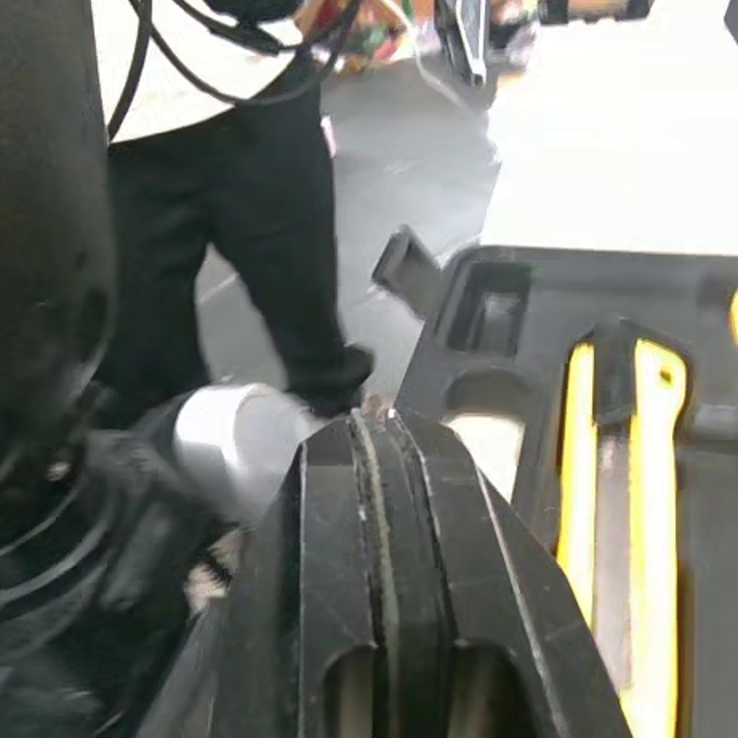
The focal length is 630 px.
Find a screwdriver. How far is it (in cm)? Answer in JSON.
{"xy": [628, 378], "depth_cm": 20.4}
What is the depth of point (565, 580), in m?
0.065
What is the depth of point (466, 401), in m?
0.226
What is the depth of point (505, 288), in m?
0.260
